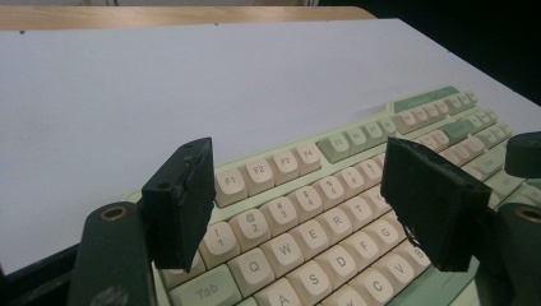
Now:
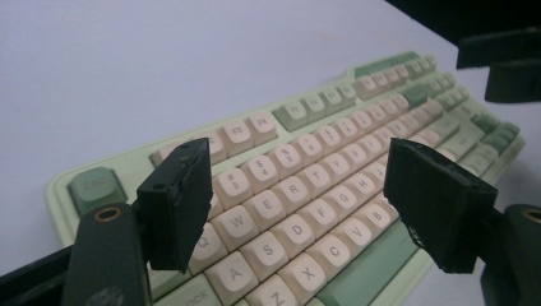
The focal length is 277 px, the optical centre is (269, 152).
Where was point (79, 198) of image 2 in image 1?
hidden
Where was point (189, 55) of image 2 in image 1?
[235, 83]
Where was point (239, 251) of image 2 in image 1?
[286, 278]
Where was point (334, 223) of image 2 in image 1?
[376, 257]
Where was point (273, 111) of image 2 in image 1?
[317, 143]
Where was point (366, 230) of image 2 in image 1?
[409, 267]
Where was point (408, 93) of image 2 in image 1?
[448, 129]
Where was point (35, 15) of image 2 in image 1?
[105, 45]
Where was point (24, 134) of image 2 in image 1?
[94, 152]
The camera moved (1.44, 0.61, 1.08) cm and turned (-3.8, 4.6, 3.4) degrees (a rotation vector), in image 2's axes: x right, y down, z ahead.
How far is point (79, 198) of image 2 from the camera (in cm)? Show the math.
Match in image 1: hidden, so can't triangulate
Depth ≈ 11.4 cm
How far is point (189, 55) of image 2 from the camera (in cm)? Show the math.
Match in image 1: (235, 83)
Lens distortion: small
Corrected for the turn = (235, 83) rotated by (3.8, -4.6, -3.4) degrees = (207, 65)
Shift in x = 207 - 189 = 18 px
Pixels from centre = 207 - 269 = -62 px
Depth = (focal length × move right - pixels from centre × move ahead) / shift = (277 × 1.44 - (-62) × 1.08) / 18 = (398.88 - (-66.96)) / 18 = 465.84 / 18 = 25.9 cm
